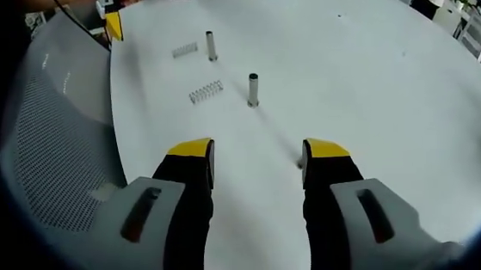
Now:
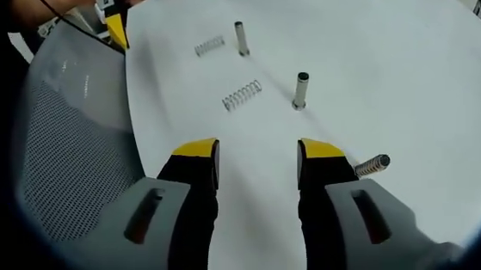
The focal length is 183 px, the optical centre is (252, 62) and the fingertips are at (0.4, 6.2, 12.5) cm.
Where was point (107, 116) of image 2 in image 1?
[92, 109]
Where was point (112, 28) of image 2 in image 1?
[111, 24]
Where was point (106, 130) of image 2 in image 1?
[89, 122]
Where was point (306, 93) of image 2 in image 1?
[258, 92]
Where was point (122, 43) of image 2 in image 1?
[118, 39]
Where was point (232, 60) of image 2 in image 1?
[202, 64]
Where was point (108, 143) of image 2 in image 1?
[90, 135]
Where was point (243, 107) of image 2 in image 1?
[206, 102]
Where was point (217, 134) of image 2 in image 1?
[183, 123]
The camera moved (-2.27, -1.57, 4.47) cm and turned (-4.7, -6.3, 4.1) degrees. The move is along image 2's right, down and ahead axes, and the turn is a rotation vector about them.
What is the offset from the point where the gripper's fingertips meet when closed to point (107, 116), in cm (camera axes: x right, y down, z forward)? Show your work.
Match in image 1: (92, 109)
Lens distortion: too large to triangulate
Depth ≈ 21.1 cm
Right of the camera ≈ -22.7 cm
Down from the camera ≈ 8.5 cm
Offset = (right, down, depth) − fingertips = (-22.7, 8.5, 21.1) − (0.4, 6.2, 12.5) = (-23.1, 2.3, 8.6) cm
Between the fingers? no
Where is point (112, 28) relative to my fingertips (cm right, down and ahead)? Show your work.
Match in image 1: (111, 24)
Lens distortion: too large to triangulate
Depth ≈ 16.7 cm
Right of the camera ≈ -16.6 cm
Down from the camera ≈ -4.0 cm
Offset = (right, down, depth) − fingertips = (-16.6, -4.0, 16.7) − (0.4, 6.2, 12.5) = (-17.0, -10.2, 4.2) cm
Between the fingers? no
